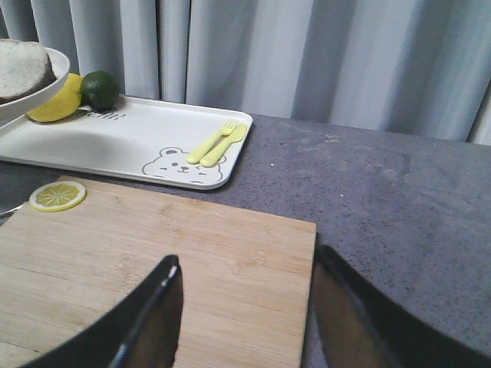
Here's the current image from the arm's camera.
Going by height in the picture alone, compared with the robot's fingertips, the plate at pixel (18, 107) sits higher.
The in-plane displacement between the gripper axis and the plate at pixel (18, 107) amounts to 8.8 inches to the left and 0.1 inches up.
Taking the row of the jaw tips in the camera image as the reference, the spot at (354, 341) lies below it.
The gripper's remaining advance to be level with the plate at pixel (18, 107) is 10.6 inches.
